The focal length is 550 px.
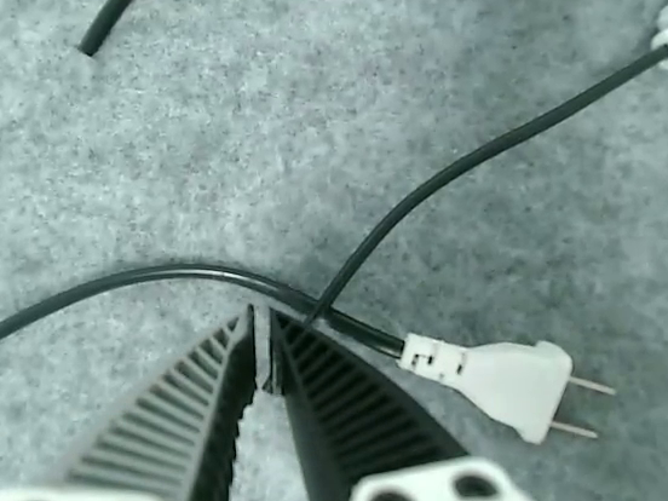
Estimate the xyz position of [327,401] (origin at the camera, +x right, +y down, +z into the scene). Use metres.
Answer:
(-0.001, 0.026, 0.095)

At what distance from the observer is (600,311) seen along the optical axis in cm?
13.3

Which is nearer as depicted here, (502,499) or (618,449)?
(502,499)

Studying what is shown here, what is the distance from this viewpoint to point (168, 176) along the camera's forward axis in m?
0.129

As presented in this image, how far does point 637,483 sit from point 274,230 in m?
0.104

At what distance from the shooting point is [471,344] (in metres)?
0.132

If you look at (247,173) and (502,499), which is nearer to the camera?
(502,499)

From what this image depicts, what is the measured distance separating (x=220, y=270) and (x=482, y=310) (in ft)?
0.204

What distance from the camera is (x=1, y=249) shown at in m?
0.130

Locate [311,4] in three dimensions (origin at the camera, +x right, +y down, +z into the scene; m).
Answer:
(-0.005, -0.058, 0.127)

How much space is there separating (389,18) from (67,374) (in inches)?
4.48

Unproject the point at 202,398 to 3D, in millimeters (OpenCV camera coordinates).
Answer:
(-22, 25, 94)

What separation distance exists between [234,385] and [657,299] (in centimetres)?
10.0

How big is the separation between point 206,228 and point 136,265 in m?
0.019

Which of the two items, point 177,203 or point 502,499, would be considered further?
point 177,203

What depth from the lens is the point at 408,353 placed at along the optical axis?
115 millimetres

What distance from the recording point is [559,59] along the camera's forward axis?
127 mm

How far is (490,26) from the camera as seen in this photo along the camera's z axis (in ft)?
0.416

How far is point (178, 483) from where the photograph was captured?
78 millimetres

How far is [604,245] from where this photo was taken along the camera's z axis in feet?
0.432

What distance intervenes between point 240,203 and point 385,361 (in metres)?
0.051
